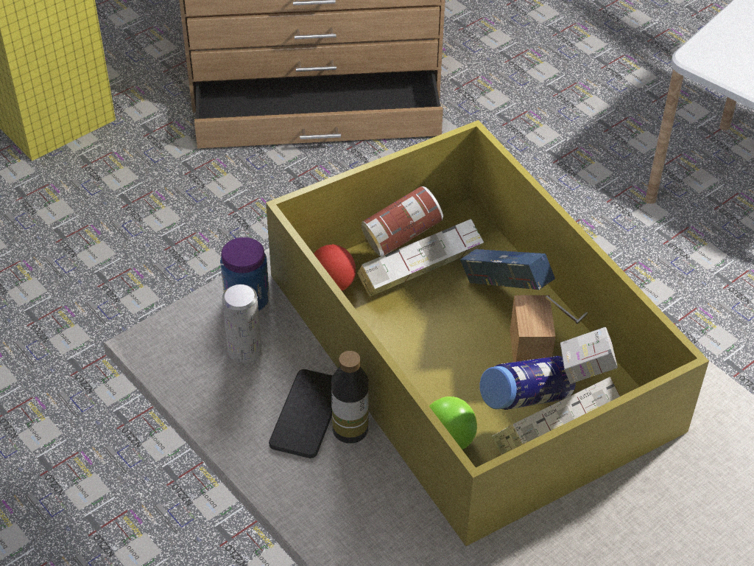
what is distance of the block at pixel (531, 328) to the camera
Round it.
Roughly 7 feet.
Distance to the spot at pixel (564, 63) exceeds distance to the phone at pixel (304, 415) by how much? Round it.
Roughly 6 feet.
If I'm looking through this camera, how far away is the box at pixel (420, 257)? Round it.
Roughly 7 feet.
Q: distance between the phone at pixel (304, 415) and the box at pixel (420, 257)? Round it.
Roughly 1 foot.
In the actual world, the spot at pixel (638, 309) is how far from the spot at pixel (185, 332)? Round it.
Roughly 2 feet.
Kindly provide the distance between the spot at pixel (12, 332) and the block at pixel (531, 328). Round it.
Roughly 5 feet.
